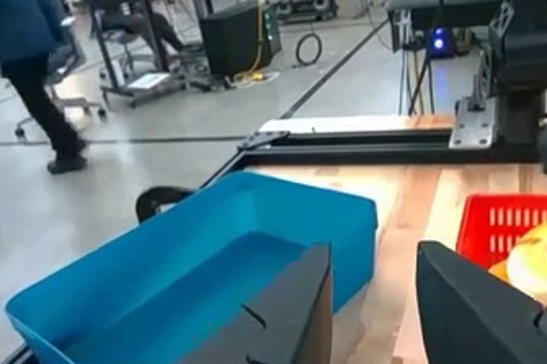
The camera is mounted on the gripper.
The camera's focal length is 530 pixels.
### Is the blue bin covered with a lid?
No, the blue bin is open at the top.

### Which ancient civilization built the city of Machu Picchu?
Machu Picchu was built by the Inca in the fifteenth century.

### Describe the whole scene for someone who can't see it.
A dark two-fingered gripper reaches over a wooden work surface that holds an open blue bin and a red container. Behind the surface is a room with a grey floor, where there are chairs, cables and other equipment. Someone in dark trousers is at the left, and another person appears to be seated farther back.

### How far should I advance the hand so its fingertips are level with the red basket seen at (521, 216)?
Approx. 310 millimeters

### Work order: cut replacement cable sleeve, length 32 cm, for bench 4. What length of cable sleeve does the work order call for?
32 cm

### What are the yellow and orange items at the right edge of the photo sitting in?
They are sitting in a red basket with slots in its side.

